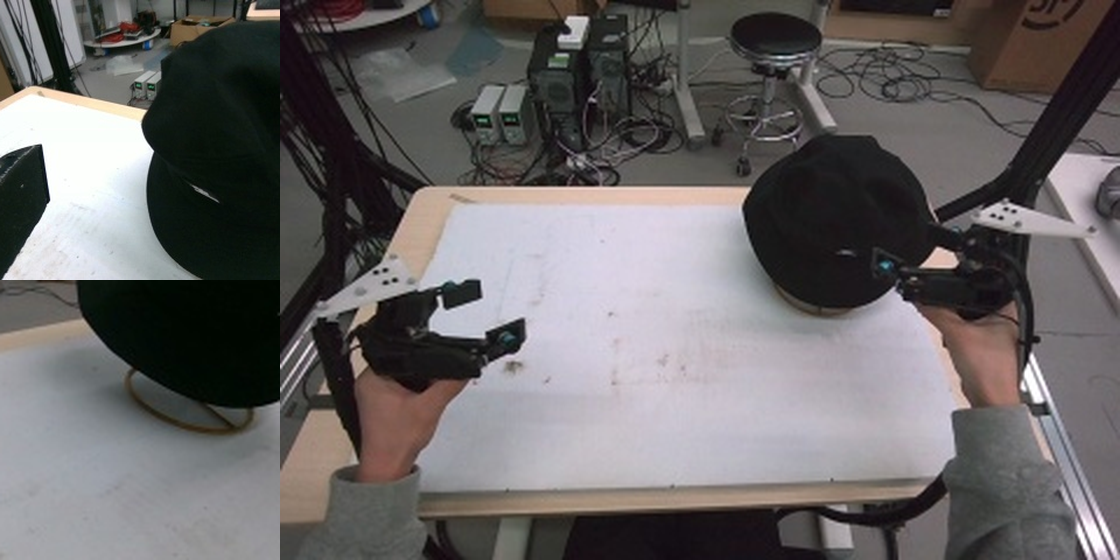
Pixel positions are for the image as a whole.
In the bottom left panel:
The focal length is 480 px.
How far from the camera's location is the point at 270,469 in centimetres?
50.5

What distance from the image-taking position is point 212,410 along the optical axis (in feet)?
1.90

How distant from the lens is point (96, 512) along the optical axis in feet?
1.27

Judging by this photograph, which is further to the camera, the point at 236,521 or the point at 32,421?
the point at 32,421

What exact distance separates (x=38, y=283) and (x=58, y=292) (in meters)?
0.14

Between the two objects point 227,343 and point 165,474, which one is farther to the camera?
point 227,343

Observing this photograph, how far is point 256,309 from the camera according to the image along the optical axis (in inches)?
18.81

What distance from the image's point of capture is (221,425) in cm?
55.4

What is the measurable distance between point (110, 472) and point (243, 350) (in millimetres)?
185

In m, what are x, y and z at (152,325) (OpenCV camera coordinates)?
(0.011, -0.092, 0.487)

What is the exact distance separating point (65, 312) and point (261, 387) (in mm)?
2122

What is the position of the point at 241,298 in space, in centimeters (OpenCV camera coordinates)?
(9.2, -11.2, 46.9)

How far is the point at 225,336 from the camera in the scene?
0.49 m

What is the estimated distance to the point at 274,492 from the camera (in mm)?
475

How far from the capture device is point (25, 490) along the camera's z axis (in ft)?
1.27

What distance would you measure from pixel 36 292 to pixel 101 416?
2305mm

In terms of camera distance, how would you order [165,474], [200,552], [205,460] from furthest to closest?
[205,460]
[165,474]
[200,552]
